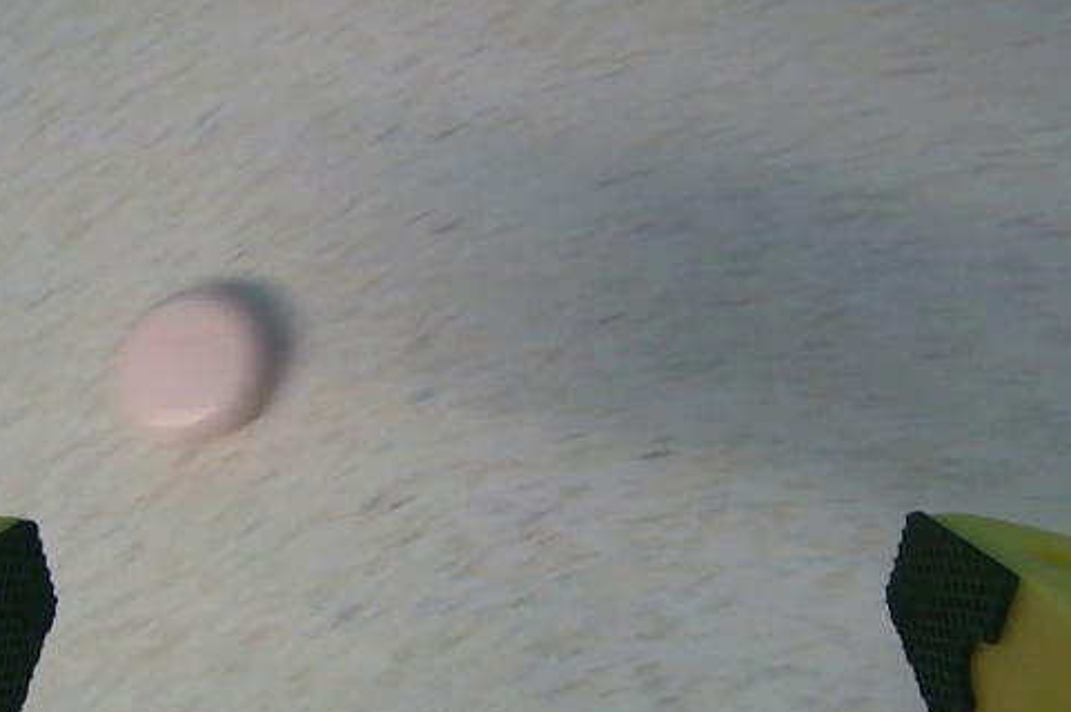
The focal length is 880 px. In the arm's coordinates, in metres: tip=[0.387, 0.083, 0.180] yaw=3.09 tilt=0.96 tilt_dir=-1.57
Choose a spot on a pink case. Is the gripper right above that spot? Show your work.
Pink case: pixel (194, 361)
Where the gripper would land: (518, 649)
Offset right in the image ≈ -0.099 m
Offset up in the image ≈ 0.084 m
Image right, in the arm's axes = (cos(yaw), sin(yaw)) = (cos(3.09), sin(3.09)) = (-0.999, 0.052)
Image up, in the arm's axes = (-sin(yaw), cos(yaw)) = (-0.052, -0.999)
Move = offset right * image right + offset up * image up = -0.099 * (-0.999, 0.052) + 0.084 * (-0.052, -0.999) = (0.095, -0.089) m
Goal = tip + move = (0.387, 0.083) + (0.095, -0.089) = (0.482, -0.006) m
Distance to move = sqrt(0.095^2 + (-0.089)^2) = 0.130 m
Lined up (within 0.02 m)? 0.130 >= 0.02, so no
